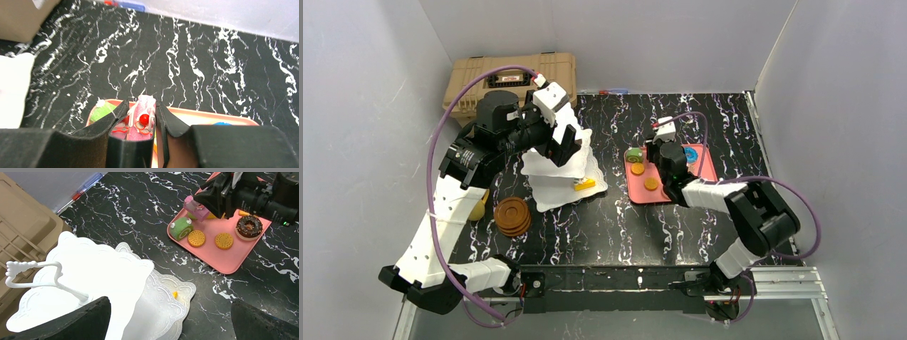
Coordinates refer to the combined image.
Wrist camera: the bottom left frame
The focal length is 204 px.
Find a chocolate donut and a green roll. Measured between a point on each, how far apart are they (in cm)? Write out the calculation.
Chocolate donut: pixel (249, 226), depth ≈ 54.1 cm
Green roll: pixel (181, 228), depth ≈ 51.9 cm
Difference across the image ≈ 18.4 cm
Depth difference = 54.1 - 51.9 = 2.2 cm
Total distance = sqrt(difference across the image^2 + depth difference^2) = sqrt(18.4^2 + 2.2^2) = 18.5 cm
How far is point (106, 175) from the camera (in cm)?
64.0
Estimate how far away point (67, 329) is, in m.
0.088
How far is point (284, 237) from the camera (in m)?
0.544
